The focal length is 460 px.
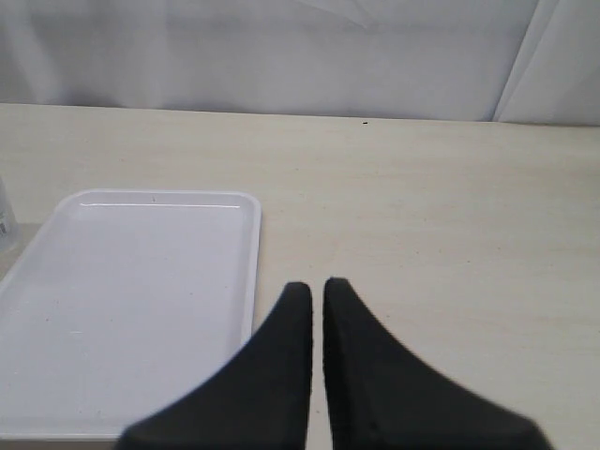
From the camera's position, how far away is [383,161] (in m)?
0.526

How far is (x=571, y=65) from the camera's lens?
0.561m

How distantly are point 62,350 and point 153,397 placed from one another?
76mm

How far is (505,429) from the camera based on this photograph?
5.2 cm

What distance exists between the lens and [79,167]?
49.8 centimetres

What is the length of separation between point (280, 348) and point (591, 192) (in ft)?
1.661

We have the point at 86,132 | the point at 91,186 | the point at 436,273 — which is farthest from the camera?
the point at 86,132

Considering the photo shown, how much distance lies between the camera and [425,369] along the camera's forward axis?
0.241ft

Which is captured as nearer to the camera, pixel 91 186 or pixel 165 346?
pixel 165 346

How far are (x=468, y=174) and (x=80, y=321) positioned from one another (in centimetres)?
40.0

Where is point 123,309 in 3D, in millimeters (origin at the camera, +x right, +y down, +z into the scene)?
(-127, 74, 337)

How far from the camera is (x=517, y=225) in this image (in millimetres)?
431

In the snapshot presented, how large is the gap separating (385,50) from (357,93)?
0.064m

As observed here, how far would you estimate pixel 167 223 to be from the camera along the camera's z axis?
422mm

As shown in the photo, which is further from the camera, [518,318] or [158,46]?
[158,46]

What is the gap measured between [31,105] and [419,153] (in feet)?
1.701

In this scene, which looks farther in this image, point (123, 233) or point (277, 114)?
point (277, 114)

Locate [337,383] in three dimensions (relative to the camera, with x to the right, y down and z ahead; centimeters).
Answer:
(0.7, 3.4, 9.0)

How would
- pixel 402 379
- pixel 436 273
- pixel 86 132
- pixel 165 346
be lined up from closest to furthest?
pixel 402 379
pixel 165 346
pixel 436 273
pixel 86 132

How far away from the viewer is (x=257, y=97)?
0.622 meters

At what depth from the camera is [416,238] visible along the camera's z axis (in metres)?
0.409

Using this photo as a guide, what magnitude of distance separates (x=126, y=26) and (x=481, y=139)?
0.466 m

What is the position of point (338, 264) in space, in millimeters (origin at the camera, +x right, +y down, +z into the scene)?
(33, 47, 377)
